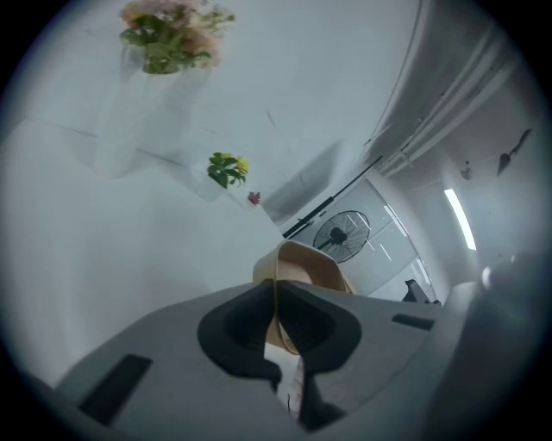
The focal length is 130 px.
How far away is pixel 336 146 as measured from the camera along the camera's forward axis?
945 mm

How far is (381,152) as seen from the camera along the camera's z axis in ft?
7.561

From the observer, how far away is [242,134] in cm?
39.6

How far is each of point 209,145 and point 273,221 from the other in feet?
4.881

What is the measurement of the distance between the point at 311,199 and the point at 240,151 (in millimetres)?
1904

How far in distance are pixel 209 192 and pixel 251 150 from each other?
0.268 m

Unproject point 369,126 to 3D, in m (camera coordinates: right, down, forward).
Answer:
(0.918, -0.900, 0.936)

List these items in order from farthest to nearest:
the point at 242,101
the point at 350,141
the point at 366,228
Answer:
1. the point at 366,228
2. the point at 350,141
3. the point at 242,101

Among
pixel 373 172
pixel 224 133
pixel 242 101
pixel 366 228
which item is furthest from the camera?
pixel 373 172

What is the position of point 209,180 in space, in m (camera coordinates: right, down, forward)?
(-0.174, -0.101, 0.315)

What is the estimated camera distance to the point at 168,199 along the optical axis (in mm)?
240

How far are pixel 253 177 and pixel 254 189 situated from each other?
0.396 feet

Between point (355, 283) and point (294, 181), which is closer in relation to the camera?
point (294, 181)

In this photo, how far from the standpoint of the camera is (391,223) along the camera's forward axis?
2.345 metres

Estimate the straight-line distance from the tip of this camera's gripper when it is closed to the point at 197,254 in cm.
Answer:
19.6

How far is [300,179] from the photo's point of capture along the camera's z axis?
1.091 metres

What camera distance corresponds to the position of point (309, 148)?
0.731 metres

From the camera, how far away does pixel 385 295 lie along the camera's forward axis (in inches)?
89.41

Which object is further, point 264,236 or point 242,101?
point 264,236

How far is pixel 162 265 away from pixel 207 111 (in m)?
0.366

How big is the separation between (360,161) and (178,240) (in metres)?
2.879

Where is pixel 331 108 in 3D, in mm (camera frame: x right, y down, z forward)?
(280, -548, 497)

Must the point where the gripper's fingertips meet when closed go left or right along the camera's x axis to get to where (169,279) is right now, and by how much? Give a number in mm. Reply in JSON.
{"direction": "left", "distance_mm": 163}

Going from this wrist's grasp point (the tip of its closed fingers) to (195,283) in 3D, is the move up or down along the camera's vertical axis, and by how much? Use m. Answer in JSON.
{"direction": "down", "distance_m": 0.055}

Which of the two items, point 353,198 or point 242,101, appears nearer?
point 242,101

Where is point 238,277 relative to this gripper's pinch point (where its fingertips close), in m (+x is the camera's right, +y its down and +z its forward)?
(-0.089, 0.079, 0.159)

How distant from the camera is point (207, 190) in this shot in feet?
1.091
